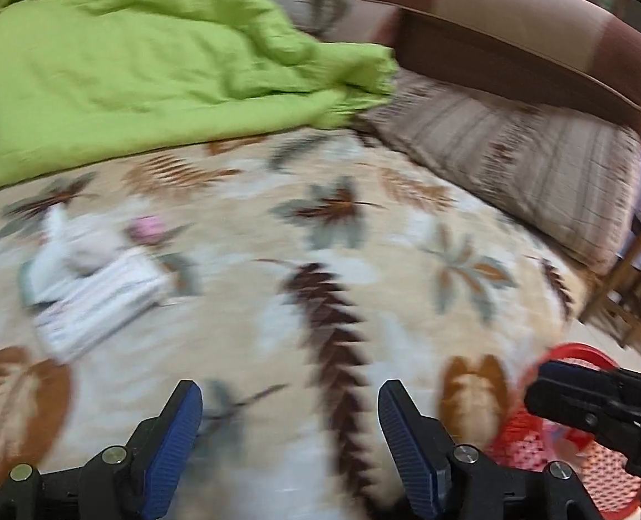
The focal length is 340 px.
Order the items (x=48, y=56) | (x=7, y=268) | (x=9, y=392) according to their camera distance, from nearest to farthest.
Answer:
(x=9, y=392)
(x=7, y=268)
(x=48, y=56)

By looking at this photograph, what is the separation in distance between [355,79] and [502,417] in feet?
2.154

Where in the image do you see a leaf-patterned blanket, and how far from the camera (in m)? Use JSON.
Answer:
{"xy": [349, 239], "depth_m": 0.382}

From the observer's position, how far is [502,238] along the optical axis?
0.458 m

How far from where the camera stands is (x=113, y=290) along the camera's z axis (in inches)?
8.99

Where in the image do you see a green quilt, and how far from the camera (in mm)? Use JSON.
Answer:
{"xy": [98, 73], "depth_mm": 429}

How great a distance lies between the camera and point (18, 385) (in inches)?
6.35

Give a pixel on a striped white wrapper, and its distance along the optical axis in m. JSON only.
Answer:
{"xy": [98, 306], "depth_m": 0.216}

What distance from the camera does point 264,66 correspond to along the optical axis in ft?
1.967

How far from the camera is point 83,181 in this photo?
1.250 ft

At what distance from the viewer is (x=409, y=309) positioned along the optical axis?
0.310 metres

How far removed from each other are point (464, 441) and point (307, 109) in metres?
0.603

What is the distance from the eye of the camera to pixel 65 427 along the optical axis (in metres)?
0.154

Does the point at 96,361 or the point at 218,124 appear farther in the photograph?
the point at 218,124

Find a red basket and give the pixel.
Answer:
(588, 356)

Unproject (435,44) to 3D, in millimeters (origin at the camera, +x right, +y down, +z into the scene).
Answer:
(324, -598, 765)

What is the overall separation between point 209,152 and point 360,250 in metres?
0.298

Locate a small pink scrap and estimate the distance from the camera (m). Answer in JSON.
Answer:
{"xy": [148, 231], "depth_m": 0.305}

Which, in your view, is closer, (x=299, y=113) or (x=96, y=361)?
(x=96, y=361)

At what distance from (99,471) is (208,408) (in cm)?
14.7

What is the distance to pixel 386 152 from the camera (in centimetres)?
62.7

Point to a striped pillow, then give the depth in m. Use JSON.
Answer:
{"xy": [516, 150], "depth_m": 0.550}

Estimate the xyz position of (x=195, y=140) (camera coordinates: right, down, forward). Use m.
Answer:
(-0.199, -0.199, 0.506)
